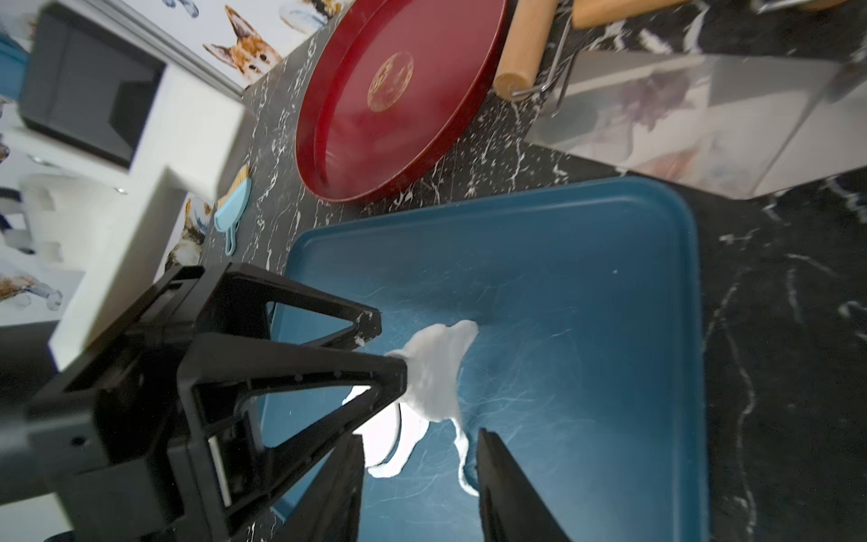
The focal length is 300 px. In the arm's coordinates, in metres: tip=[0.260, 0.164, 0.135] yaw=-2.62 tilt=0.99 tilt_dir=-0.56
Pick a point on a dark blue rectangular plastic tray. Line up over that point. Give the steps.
Dark blue rectangular plastic tray: at (567, 266)
Going straight down, the gripper lands at: (531, 425)
Error right in the picture ~ 0.033 m
Error up in the picture ~ 0.086 m
Picture right, in the arm's axes = (cos(yaw), sin(yaw)) = (cos(-2.62), sin(-2.62)) = (-0.867, -0.498)
Picture up, in the arm's axes = (-sin(yaw), cos(yaw)) = (0.498, -0.867)
Move = error right * picture right + error up * picture up = 0.033 * (-0.867, -0.498) + 0.086 * (0.498, -0.867) = (0.014, -0.091) m
Target = tip + move = (0.260, 0.164) + (0.014, -0.091) = (0.274, 0.073) m
Length of the move = sqrt(0.014**2 + (-0.091)**2) = 0.092 m
Lined up before the move (within 0.02 m)? 0.092 >= 0.02, so no
